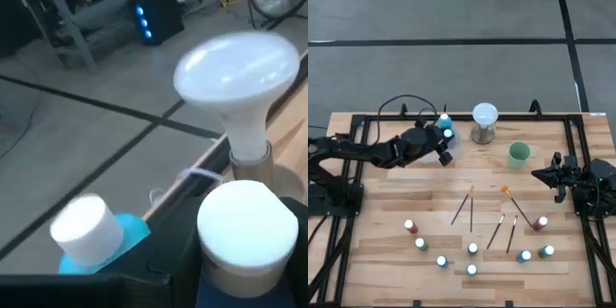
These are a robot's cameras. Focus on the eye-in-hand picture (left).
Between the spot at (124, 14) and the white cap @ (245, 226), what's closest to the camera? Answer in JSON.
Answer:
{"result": "white cap @ (245, 226)"}
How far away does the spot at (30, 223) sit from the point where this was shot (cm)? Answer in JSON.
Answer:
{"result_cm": 187.6}
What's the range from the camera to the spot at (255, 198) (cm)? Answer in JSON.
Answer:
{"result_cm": 8.5}
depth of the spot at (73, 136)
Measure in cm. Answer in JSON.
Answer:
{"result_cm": 248.9}
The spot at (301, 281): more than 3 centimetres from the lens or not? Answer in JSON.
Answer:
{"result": true}
